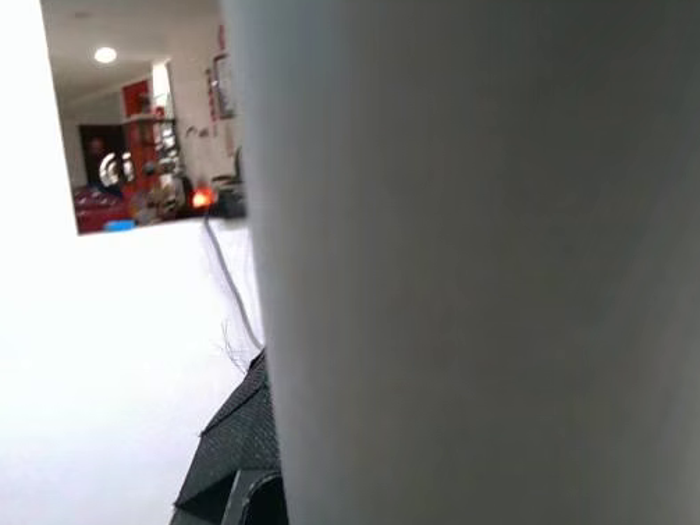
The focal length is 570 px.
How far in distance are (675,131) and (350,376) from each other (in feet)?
0.114

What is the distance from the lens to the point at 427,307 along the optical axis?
1.93 inches

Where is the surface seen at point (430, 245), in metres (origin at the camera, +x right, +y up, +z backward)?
(0.007, 0.001, -0.046)

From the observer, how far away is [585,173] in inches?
1.69

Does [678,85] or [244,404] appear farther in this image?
[244,404]

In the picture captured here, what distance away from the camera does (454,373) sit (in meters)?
0.050

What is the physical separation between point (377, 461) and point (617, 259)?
28 mm

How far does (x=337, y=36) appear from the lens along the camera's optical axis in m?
0.043

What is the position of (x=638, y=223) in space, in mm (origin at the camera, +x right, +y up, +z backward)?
(23, 3, -44)

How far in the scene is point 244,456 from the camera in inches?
2.81

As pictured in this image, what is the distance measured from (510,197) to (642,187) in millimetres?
10

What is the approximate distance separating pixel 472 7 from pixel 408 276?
2.2 cm

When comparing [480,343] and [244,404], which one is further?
[244,404]

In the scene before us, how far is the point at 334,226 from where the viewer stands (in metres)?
0.050

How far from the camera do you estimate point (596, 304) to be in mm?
47

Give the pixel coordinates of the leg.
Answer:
(497, 262)

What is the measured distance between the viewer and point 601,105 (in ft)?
0.135
